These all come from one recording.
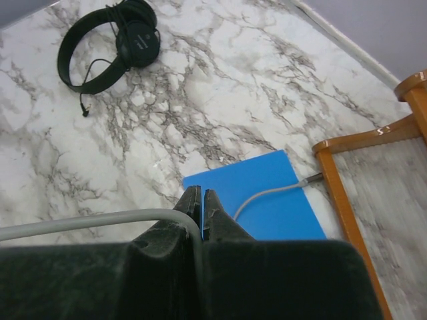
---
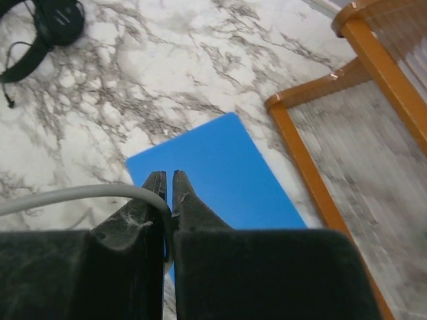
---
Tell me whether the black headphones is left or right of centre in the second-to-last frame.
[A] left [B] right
[A]
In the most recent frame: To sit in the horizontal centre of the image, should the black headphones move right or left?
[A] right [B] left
[A]
